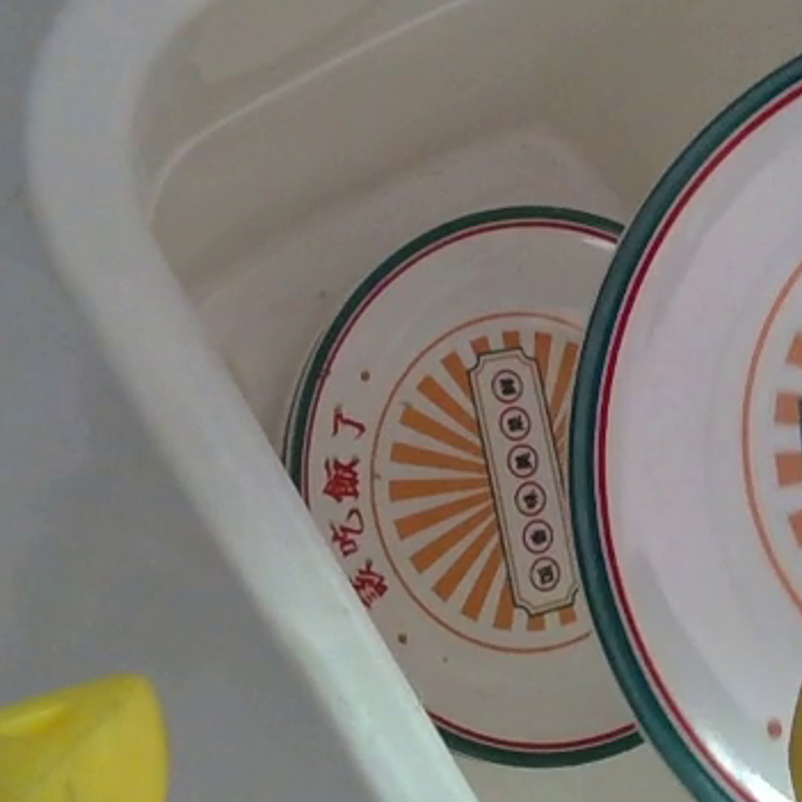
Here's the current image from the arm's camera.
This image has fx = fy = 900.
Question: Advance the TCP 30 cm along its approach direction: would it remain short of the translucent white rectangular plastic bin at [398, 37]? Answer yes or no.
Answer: no

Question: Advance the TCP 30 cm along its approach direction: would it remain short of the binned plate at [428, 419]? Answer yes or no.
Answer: no

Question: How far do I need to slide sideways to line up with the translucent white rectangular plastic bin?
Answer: left 1.7 cm

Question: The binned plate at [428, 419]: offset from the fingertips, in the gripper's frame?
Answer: left 1.4 cm, down 6.4 cm, forward 18.7 cm

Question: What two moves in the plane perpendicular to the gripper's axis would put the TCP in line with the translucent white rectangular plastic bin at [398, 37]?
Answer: left 1.7 cm, up 5.5 cm

